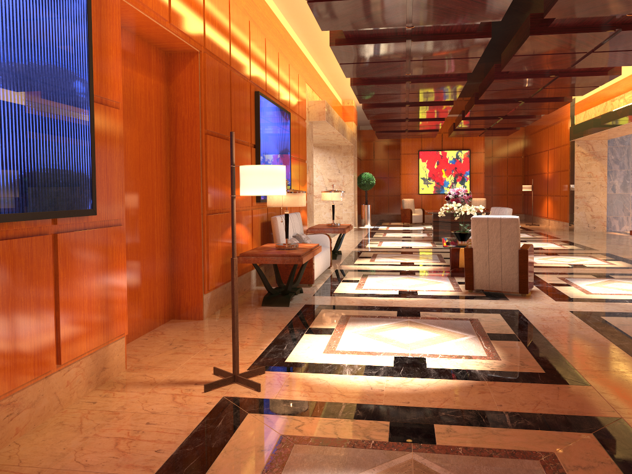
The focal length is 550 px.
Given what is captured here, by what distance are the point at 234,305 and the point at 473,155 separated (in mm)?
19213

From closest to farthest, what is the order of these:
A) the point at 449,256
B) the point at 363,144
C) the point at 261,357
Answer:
the point at 261,357 < the point at 449,256 < the point at 363,144

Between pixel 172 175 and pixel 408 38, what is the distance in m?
3.89

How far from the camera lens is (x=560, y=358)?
13.4 ft

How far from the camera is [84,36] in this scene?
325 centimetres

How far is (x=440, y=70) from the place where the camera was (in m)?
9.14

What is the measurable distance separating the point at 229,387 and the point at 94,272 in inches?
44.6

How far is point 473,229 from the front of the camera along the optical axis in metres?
6.59

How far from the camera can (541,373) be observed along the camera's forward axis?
12.4 ft

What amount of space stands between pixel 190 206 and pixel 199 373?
2.01 meters

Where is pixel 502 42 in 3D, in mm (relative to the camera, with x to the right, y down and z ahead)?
(3659, -3387, 10717)

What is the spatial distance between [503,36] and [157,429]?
968 cm

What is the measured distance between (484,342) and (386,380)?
1.30 metres

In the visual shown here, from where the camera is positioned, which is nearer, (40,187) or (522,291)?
(40,187)

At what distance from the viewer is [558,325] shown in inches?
200

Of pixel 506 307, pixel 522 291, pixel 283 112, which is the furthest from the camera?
pixel 283 112

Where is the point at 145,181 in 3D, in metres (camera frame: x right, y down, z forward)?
(-1.53, -0.31, 4.93)

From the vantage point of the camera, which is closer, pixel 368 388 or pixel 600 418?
pixel 600 418

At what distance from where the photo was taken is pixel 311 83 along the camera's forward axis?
11.7m

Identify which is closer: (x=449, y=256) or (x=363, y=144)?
(x=449, y=256)

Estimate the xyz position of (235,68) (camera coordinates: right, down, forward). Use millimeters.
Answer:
(-931, -1692, 6325)

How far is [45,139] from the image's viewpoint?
2902 mm

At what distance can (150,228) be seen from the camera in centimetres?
502
